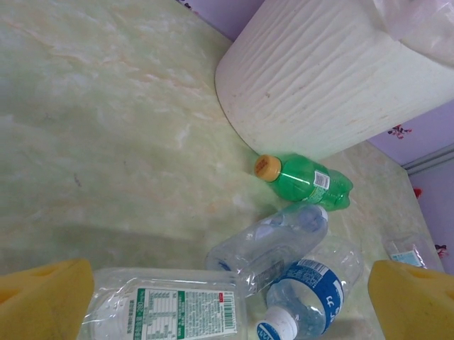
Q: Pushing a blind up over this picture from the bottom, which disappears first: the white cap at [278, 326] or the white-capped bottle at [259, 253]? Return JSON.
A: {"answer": "the white cap"}
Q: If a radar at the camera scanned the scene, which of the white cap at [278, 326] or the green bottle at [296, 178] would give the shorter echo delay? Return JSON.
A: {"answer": "the white cap"}
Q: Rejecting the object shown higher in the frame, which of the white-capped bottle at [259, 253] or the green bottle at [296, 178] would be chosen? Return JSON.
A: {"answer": "the white-capped bottle"}
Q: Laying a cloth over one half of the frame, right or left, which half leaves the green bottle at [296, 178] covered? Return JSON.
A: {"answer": "right"}
